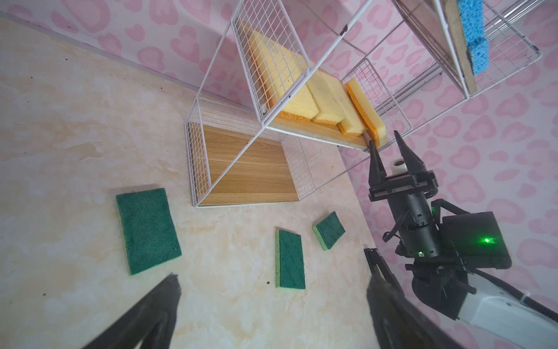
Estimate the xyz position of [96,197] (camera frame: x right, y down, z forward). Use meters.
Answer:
(-0.269, 0.032, 0.300)

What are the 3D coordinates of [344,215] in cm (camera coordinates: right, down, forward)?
(26.5, 13.7, 70.2)

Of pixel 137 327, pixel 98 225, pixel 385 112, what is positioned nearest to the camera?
pixel 137 327

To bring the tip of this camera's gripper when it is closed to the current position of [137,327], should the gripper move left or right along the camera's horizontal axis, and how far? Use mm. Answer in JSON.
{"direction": "left", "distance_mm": 45}

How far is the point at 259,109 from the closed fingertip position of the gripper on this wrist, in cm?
18.4

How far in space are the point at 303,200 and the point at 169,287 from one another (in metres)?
0.531

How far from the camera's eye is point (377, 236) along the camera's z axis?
0.790 metres

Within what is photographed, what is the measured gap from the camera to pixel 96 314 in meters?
0.248

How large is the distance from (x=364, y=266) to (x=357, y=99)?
519 mm

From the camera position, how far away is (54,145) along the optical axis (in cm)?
29.6

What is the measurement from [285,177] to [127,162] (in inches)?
14.60

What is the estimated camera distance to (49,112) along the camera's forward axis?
31.0cm

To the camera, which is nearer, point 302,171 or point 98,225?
point 98,225

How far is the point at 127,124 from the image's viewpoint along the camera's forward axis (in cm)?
37.5

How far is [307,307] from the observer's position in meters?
0.440

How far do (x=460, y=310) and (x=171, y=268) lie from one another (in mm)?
453

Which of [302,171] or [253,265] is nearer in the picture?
[253,265]

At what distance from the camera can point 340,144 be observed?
12.92 inches

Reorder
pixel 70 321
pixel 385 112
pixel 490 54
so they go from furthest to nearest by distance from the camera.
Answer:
1. pixel 385 112
2. pixel 490 54
3. pixel 70 321

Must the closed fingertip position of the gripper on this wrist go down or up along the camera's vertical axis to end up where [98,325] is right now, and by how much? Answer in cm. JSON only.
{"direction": "down", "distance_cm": 12.7}

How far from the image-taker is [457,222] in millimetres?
298

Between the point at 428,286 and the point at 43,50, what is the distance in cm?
75.7

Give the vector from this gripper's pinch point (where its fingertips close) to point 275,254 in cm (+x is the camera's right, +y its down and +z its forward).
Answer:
(1.0, 12.1, 35.7)

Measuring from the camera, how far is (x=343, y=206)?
0.722m

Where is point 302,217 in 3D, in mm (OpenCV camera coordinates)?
(91, 115, 563)

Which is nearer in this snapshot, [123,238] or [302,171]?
[123,238]

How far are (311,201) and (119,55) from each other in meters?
0.603
